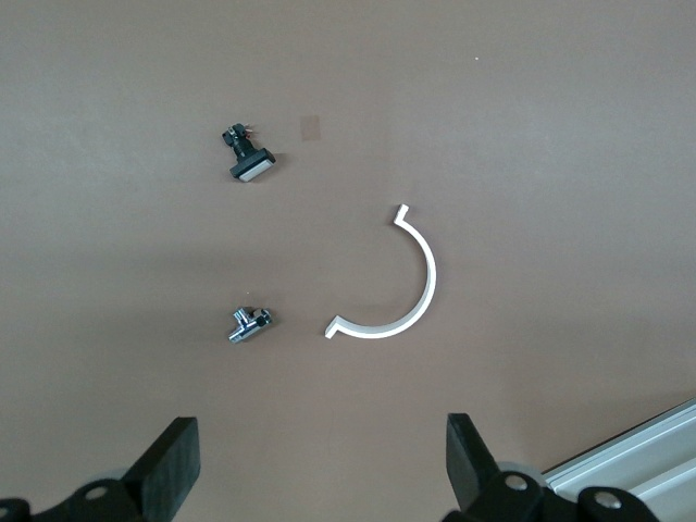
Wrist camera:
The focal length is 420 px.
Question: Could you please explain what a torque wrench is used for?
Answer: A torque wrench is used to tighten a bolt or nut to a specific torque.

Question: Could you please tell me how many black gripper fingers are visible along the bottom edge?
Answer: Two gripper fingers

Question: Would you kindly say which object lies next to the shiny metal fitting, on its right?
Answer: The white curved piece

Question: How far must I translate sideways so my jaws align with the small metal fitting seen at (248, 324)?
Answer: Maybe 122 millimetres left.

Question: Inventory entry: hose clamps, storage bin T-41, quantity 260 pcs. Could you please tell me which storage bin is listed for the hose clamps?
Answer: The hose clamps are listed in storage bin T-41.

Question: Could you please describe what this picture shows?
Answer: A small black part with a pale end, a shiny metal fitting and a white curved piece lie on a plain brownish-grey surface, with black gripper fingers at the bottom edge and a pale ridged metal piece in the lower right corner.

